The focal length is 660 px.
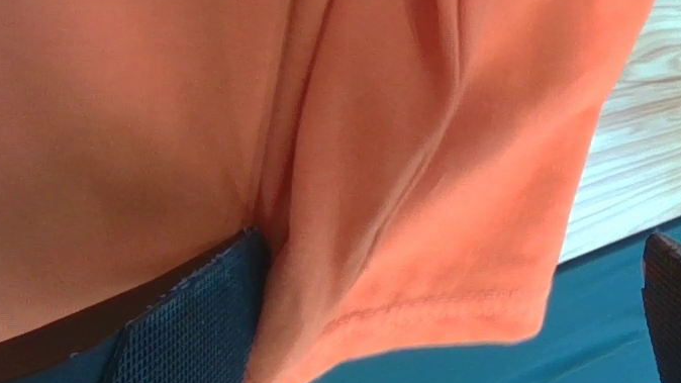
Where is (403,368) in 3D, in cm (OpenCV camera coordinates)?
(2.1, 5.6, 21.0)

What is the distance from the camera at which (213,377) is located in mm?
124

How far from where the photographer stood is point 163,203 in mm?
140

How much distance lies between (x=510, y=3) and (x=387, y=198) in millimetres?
53

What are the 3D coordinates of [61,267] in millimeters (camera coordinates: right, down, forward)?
(-53, 15, 139)

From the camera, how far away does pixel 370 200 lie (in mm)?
150

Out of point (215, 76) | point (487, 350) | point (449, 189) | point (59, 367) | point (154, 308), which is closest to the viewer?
point (59, 367)

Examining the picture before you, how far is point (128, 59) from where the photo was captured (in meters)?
0.12

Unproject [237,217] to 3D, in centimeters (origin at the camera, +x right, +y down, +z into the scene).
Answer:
(-2.2, 0.6, 15.1)

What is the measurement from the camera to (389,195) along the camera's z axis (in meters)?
0.15

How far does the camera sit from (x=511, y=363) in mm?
241

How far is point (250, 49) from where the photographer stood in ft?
0.42

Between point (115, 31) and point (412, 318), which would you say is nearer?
point (115, 31)

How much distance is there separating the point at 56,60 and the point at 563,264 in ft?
0.57

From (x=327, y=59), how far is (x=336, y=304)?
59mm

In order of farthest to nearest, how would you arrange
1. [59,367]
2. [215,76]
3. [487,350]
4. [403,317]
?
[487,350]
[403,317]
[215,76]
[59,367]

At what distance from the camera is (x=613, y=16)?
0.511 feet

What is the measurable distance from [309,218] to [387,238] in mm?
22

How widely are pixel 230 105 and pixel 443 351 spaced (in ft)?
0.39

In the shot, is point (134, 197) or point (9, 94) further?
point (134, 197)

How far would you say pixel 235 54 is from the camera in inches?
5.07

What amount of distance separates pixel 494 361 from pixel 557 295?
0.03 meters

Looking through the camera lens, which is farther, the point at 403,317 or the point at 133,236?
the point at 403,317
